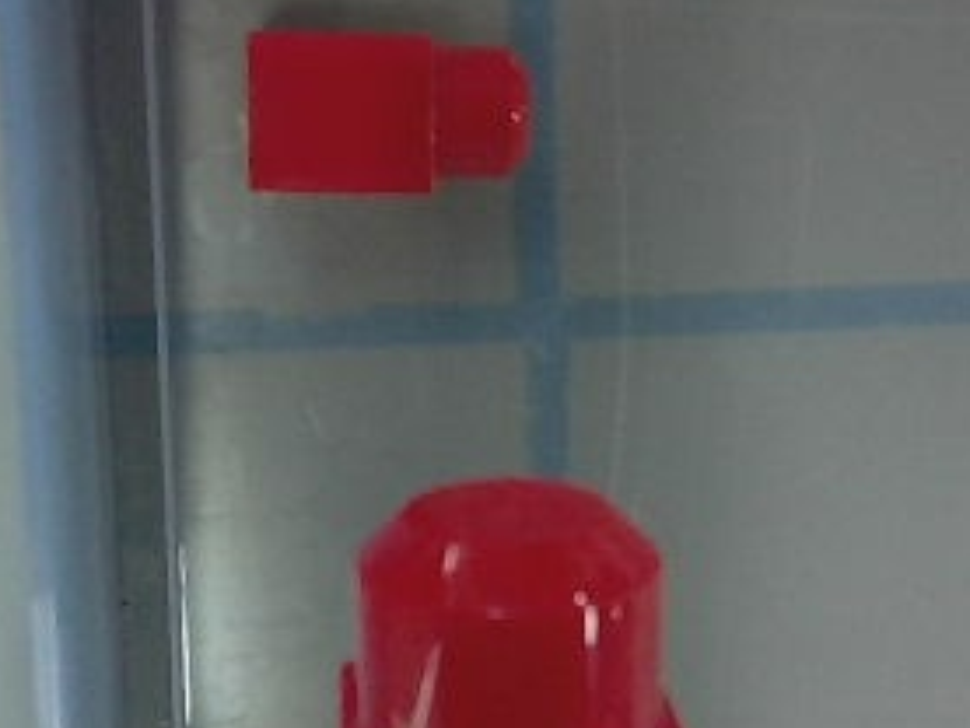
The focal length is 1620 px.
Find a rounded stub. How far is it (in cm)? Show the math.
Pixel: (513, 635)
Edges: (362, 637), (660, 637)
Apparent size = 660 - 362 = 298 px
Physical size ≈ 2.5 cm
Distance = focal length * physical size / apparent size = 1620 * 2.5 / 298 = 13.6 cm
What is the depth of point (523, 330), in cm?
36.9
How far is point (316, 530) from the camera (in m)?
0.376
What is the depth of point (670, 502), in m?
0.381
